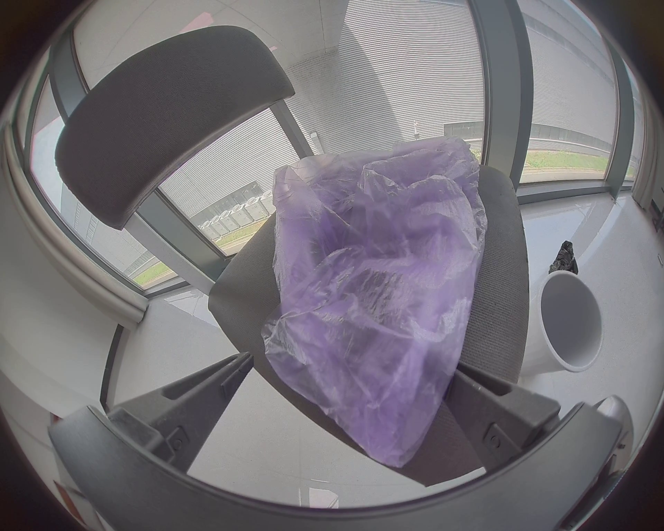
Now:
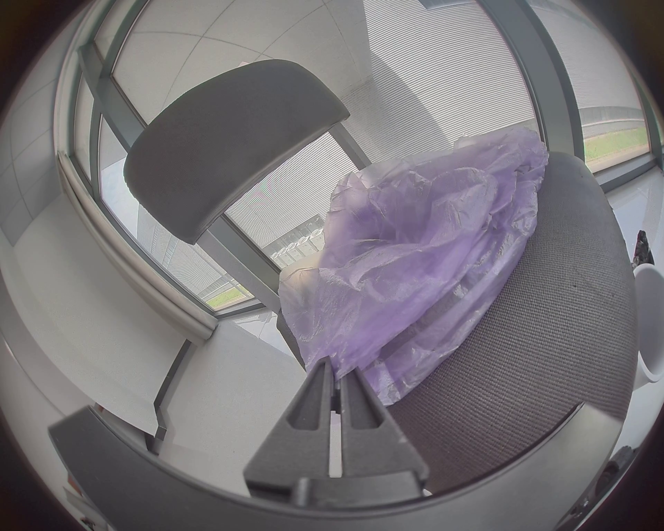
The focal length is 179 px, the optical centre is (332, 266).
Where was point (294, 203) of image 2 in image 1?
[229, 173]
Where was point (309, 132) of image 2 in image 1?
[247, 108]
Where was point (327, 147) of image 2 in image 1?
[267, 121]
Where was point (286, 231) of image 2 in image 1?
[218, 202]
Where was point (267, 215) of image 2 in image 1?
[199, 185]
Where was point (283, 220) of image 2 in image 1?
[215, 190]
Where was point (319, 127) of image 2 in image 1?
[258, 104]
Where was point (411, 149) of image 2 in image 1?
[354, 132]
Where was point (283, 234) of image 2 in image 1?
[215, 205]
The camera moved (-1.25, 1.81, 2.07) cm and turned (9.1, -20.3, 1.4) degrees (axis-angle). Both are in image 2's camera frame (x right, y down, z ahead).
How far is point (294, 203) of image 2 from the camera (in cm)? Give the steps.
Match in image 1: (229, 173)
Lens distortion: too large to triangulate
Estimated depth ≈ 72.8 cm
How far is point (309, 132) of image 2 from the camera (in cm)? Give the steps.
Match in image 1: (247, 108)
Lens distortion: too large to triangulate
Estimated depth ≈ 25.5 cm
